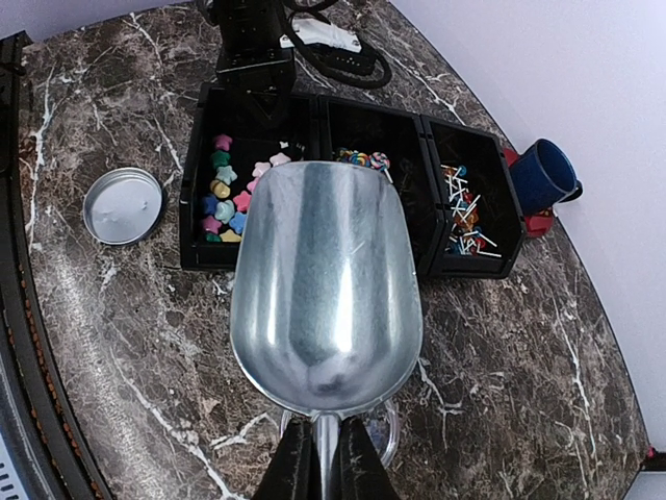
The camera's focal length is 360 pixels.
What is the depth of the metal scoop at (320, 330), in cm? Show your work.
Real size ≈ 5.6 cm
Endpoints: (231, 330), (421, 330)
Size in the image = 421 - 231 = 190 px
Distance from the camera = focal length · real size / size in the image = 360 · 5.6 / 190 = 10.6 cm
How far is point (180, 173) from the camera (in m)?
0.359
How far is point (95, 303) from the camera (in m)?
0.286
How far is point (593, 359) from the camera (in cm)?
43.0
